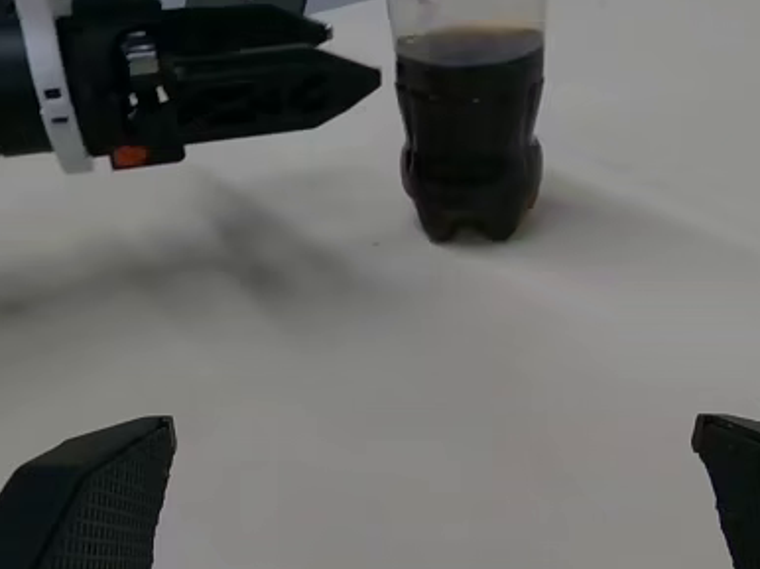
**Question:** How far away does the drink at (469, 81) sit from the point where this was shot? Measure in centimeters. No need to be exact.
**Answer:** 28 centimeters

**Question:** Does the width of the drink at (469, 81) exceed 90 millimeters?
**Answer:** no

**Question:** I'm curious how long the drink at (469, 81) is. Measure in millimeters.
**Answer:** 81 millimeters

